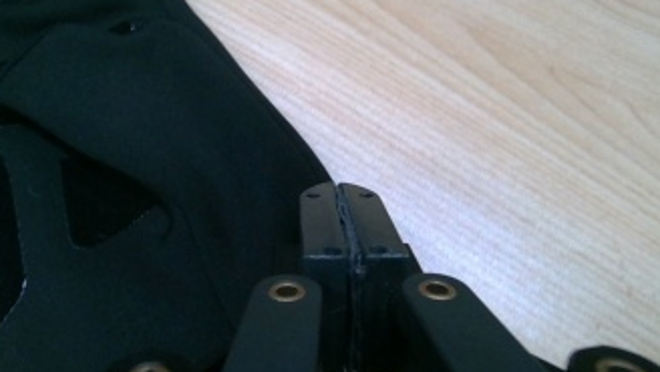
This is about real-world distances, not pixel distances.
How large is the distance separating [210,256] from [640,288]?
0.380 ft

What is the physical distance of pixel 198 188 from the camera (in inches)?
4.11

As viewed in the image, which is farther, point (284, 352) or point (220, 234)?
point (220, 234)

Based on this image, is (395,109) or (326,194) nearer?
(326,194)

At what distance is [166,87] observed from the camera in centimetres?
12.1

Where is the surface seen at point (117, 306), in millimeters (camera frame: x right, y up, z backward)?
(-45, -26, -89)

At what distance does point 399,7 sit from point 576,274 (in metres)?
0.106

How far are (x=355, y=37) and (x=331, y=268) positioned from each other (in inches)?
4.04

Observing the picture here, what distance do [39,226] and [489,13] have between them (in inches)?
6.34

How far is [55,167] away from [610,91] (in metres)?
0.173

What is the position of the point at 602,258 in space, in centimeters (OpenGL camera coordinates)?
(7.6, -2.0, -12.8)

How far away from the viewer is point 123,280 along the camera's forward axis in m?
0.092

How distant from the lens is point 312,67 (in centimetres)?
14.5

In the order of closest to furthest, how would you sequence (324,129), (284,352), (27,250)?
(284,352), (27,250), (324,129)

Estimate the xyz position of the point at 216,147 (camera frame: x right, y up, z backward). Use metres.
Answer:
(-0.030, 0.010, -0.112)

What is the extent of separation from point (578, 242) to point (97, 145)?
0.133 metres

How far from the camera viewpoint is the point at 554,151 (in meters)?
0.142

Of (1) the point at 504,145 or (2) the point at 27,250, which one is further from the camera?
(1) the point at 504,145

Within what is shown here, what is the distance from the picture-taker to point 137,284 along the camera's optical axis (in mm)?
92

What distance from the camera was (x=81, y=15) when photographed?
0.135 metres

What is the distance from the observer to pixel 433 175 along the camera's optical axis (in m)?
0.133

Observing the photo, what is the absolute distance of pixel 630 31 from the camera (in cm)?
16.9

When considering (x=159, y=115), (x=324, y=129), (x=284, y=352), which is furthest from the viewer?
(x=324, y=129)
